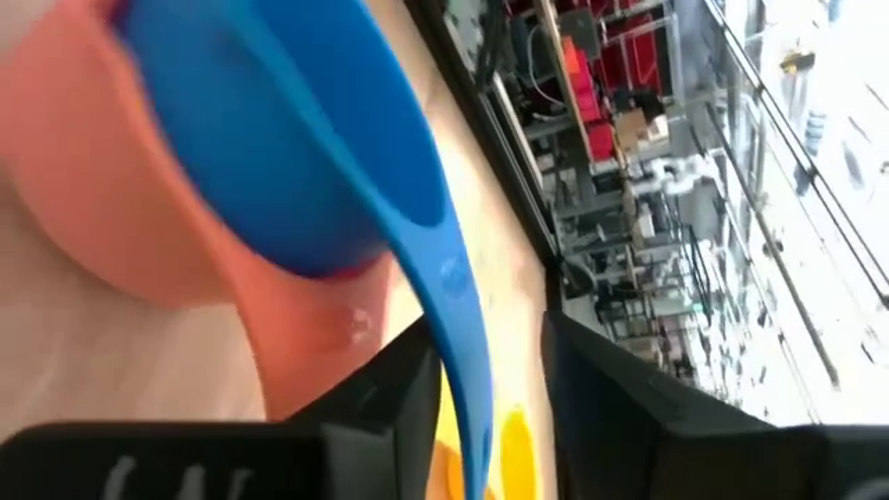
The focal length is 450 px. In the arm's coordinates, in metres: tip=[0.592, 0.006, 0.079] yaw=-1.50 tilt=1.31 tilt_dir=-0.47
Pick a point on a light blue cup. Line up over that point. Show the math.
Light blue cup: at (295, 125)
Going straight down, the gripper lands at: (264, 378)
Error right in the picture ≈ -0.062 m (as if seen from straight overhead; perspective puts the point's pixel right of the landing spot)
Error up in the picture ≈ 0.011 m
Picture right, in the arm's axes = (cos(yaw), sin(yaw)) = (cos(-1.50), sin(-1.50)) = (0.071, -0.997)
Picture up, in the arm's axes = (-sin(yaw), cos(yaw)) = (0.997, 0.071)
Move = error right * picture right + error up * picture up = -0.062 * (0.071, -0.997) + 0.011 * (0.997, 0.071) = (0.007, 0.063) m
New position = tip + move = (0.592, 0.006) + (0.007, 0.063) = (0.599, 0.069) m
Distance to move = sqrt(0.007^2 + 0.063^2) = 0.063 m
Lined up already (within 0.02 m)? 0.063 >= 0.02, so no
